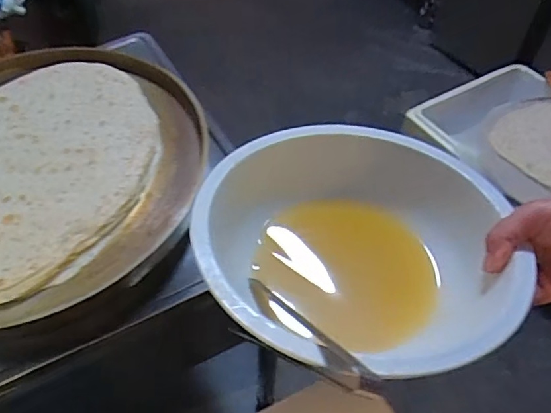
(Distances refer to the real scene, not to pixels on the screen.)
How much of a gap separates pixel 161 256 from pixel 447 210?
1.144ft

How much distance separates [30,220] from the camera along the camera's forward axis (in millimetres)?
656

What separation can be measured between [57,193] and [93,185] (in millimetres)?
54

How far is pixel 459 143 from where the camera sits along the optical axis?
5.109ft

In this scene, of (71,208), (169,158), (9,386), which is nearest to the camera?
(9,386)

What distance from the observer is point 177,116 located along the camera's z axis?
2.774 feet

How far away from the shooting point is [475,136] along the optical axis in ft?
5.149

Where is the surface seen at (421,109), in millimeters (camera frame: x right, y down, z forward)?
(443, -301, 1651)

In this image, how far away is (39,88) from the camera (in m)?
0.832

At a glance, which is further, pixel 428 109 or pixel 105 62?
pixel 428 109

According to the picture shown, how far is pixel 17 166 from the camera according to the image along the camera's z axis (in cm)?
72.6

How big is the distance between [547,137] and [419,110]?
0.351 m

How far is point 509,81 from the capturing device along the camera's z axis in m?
1.676

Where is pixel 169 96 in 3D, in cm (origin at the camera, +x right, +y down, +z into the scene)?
(-19.2, -19.8, 87.8)

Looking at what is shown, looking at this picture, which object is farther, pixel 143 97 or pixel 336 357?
pixel 143 97

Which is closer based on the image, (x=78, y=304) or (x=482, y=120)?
(x=78, y=304)

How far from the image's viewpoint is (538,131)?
1477 millimetres

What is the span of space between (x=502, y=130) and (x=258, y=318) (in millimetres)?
1354

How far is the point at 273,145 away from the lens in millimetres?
495

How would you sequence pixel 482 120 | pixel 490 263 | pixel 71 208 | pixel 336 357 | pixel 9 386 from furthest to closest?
pixel 482 120 → pixel 71 208 → pixel 9 386 → pixel 490 263 → pixel 336 357

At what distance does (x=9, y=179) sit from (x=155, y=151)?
0.743ft

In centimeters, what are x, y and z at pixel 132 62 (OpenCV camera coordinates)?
(-26.1, -26.3, 88.3)

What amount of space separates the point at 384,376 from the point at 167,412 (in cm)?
72.2
